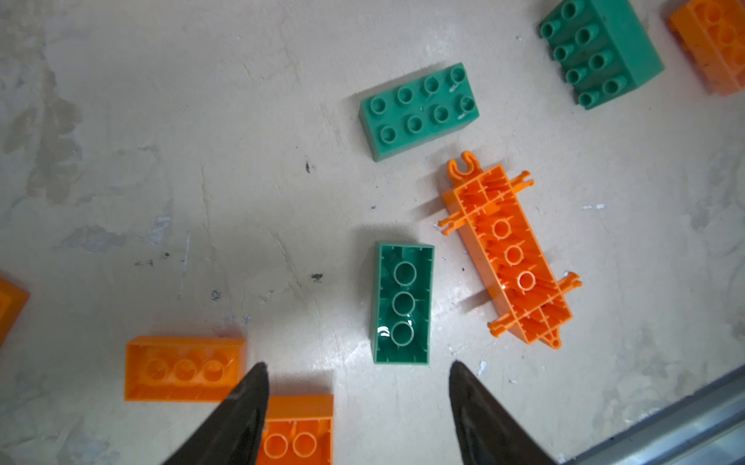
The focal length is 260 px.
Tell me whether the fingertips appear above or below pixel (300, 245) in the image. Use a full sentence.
The fingertips appear below pixel (300, 245) in the image.
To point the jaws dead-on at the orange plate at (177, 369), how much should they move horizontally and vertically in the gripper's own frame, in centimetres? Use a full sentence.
Aligning the claw with the orange plate at (177, 369) in the gripper frame takes 10.3cm to the left and 5.1cm down.
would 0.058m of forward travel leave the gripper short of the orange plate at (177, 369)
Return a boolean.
False
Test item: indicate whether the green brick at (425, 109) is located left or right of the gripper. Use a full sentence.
Compared with the jaws, the green brick at (425, 109) is off to the right.
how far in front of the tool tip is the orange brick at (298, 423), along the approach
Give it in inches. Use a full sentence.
The fingertips would draw even with the orange brick at (298, 423) after a forward move of 0.9in.
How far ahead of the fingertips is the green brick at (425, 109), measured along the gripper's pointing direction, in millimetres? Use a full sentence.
The approach depth from the fingertips to the green brick at (425, 109) is about 100mm.
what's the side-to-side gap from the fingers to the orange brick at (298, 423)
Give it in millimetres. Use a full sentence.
The lateral shift required before the jaws line up with the orange brick at (298, 423) is 32mm to the left.
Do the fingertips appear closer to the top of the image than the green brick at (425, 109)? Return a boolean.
False.
